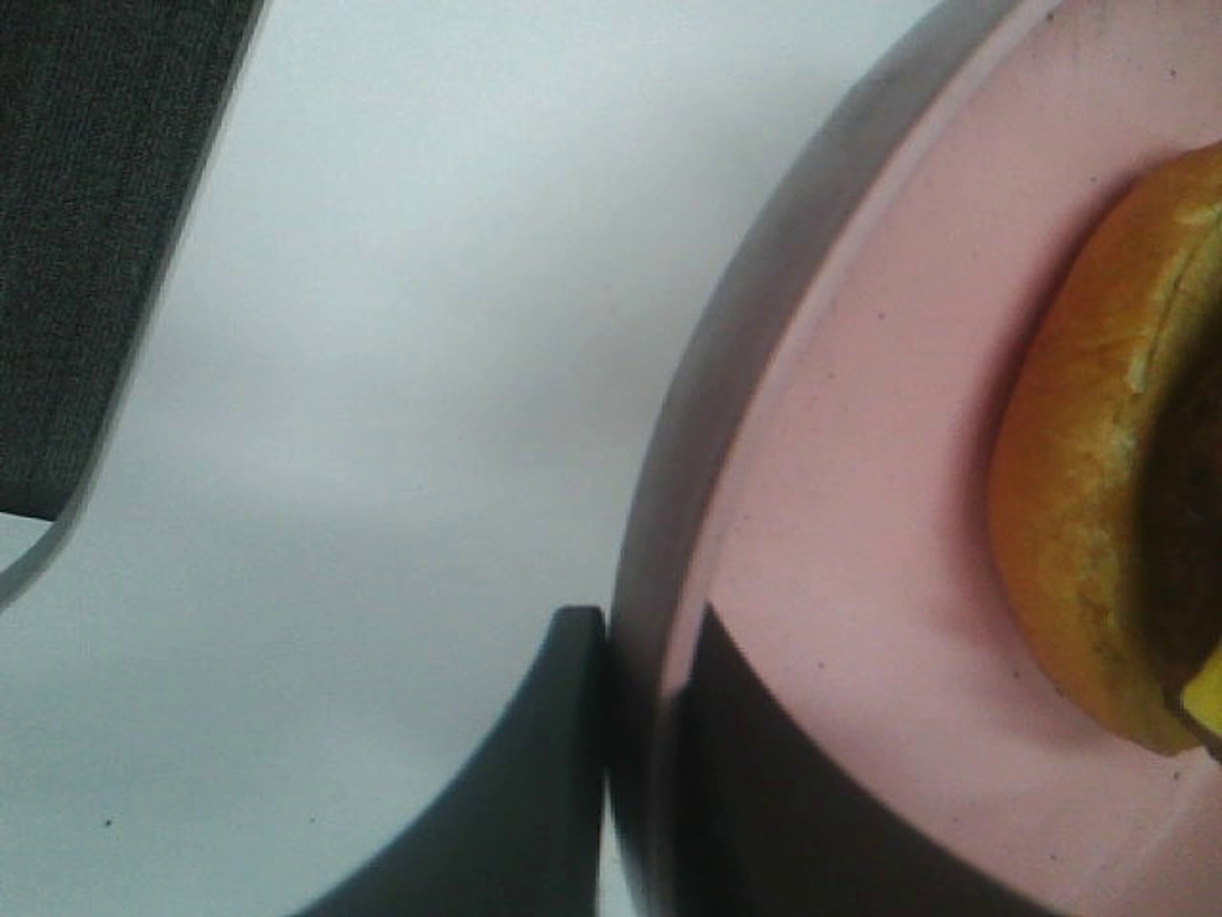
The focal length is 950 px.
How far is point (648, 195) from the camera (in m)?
0.222
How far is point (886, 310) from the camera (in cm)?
12.3
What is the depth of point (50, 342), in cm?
18.9
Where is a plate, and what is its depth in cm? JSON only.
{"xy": [860, 478], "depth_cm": 13.0}
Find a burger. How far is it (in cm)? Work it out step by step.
Position in the image: (1093, 518)
Opposite edges: (1104, 216), (1104, 725)
Size in the image = 725 - 216 = 509 px
Physical size: about 7.3 cm
Depth = focal length * physical size / size in the image = 950 * 7.3 / 509 = 13.6 cm
